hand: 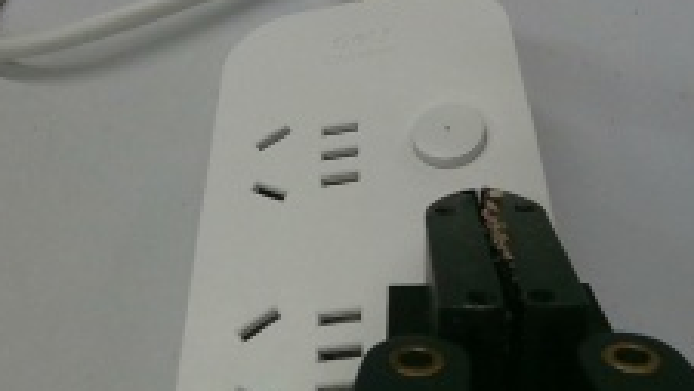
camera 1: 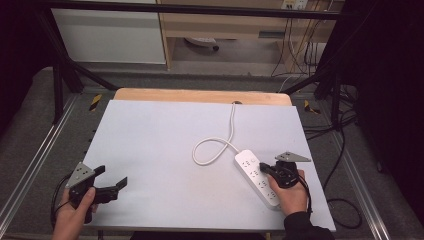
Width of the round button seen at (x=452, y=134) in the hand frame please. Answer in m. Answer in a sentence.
A gripper closing on the round button seen at (x=452, y=134) in the hand frame needs an opening of about 0.014 m.
